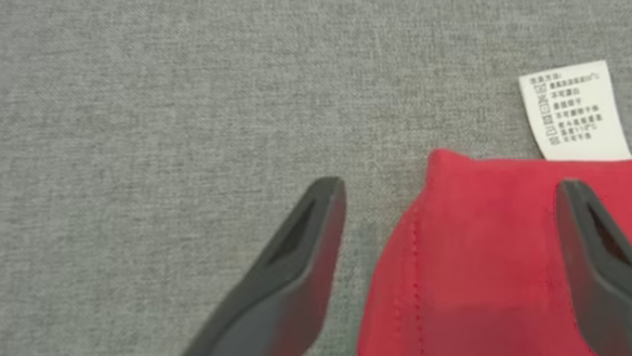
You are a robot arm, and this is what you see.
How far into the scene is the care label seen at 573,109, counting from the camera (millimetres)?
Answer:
136 millimetres
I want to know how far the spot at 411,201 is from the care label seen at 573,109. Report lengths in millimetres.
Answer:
53 millimetres
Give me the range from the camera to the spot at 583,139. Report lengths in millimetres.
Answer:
132 millimetres
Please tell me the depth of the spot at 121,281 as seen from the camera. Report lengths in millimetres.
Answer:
143 millimetres
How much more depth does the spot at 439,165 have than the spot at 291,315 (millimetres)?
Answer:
55 millimetres
